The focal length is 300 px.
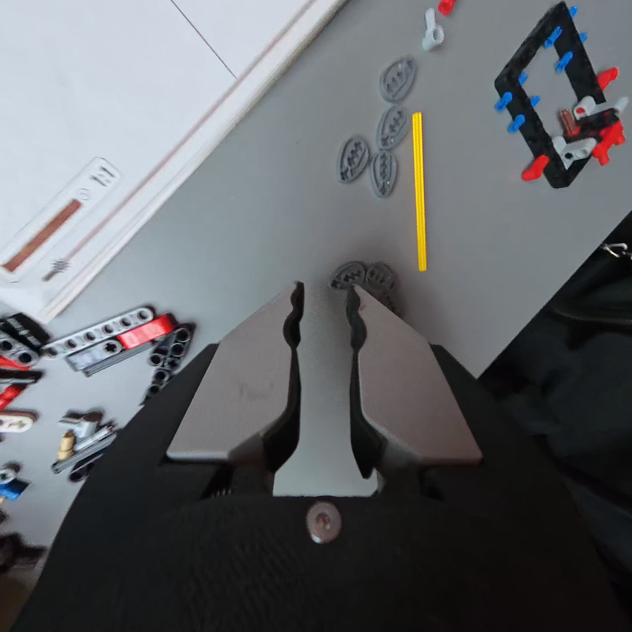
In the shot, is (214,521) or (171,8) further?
(171,8)

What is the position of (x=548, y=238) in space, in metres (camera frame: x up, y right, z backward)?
(0.059, 0.177, -0.219)

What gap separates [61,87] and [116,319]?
9.3 centimetres

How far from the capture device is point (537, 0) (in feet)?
0.542

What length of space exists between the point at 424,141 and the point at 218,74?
0.112 metres

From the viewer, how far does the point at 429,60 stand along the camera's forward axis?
15.7 centimetres

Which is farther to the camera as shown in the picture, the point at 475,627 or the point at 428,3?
the point at 428,3

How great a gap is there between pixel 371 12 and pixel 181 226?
5.45 inches

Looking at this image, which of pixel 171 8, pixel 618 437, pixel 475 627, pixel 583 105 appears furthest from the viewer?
pixel 618 437

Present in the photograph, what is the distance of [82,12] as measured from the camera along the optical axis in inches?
4.45

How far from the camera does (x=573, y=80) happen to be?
0.608ft

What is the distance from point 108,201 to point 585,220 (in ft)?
1.044

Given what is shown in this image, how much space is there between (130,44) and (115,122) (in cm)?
2.9

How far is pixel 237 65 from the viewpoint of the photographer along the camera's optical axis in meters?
0.131

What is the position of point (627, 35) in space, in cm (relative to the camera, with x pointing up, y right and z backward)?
(18.9, 21.0, -19.1)

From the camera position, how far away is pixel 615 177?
22.3 centimetres

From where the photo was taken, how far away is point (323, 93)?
0.146 metres

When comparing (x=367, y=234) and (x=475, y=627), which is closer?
(x=475, y=627)

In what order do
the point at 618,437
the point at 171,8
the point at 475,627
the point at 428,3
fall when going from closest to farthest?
the point at 475,627
the point at 171,8
the point at 428,3
the point at 618,437

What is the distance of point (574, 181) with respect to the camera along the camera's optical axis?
211 millimetres

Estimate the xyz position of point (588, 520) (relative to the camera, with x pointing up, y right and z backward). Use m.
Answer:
(-0.172, 0.230, -0.243)

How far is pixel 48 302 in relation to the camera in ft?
0.442

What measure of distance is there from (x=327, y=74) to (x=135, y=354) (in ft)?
0.551
